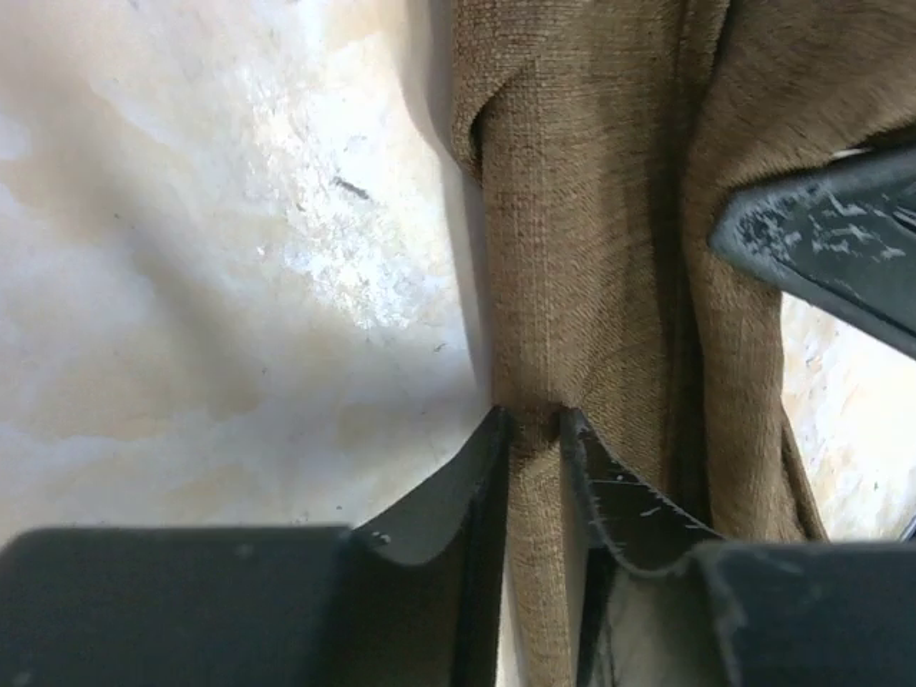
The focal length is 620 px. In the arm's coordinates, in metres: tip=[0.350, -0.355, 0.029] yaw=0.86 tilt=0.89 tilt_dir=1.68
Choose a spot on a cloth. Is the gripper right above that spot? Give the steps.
Cloth: pixel (640, 103)
Going straight down, the gripper lands at: (535, 423)
Error right in the image ≈ 0.030 m
Error up in the image ≈ 0.074 m
Image right, in the arm's axes = (cos(yaw), sin(yaw)) = (cos(0.86), sin(0.86)) = (0.652, 0.758)
Image up, in the arm's axes = (-sin(yaw), cos(yaw)) = (-0.758, 0.652)
Move = error right × image right + error up × image up = 0.030 × (0.652, 0.758) + 0.074 × (-0.758, 0.652) = (-0.037, 0.071) m
New position = tip + move = (0.350, -0.355) + (-0.037, 0.071) = (0.313, -0.284) m
Distance to move = √((-0.037)² + 0.071²) = 0.080 m
Lined up (within 0.02 m)? 0.080 ≥ 0.02, so no
